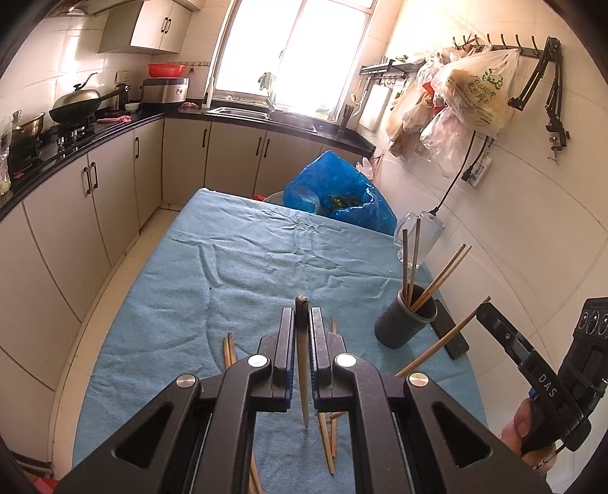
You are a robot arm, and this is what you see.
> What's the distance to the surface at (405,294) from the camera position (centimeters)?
36.1 centimeters
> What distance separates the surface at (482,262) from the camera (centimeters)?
54.3 centimeters
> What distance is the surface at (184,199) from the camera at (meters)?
1.594 meters
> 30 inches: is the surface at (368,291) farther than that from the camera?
No
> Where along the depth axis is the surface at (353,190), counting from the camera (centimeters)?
91.9 centimeters
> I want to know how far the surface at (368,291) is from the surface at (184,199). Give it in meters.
1.597 meters
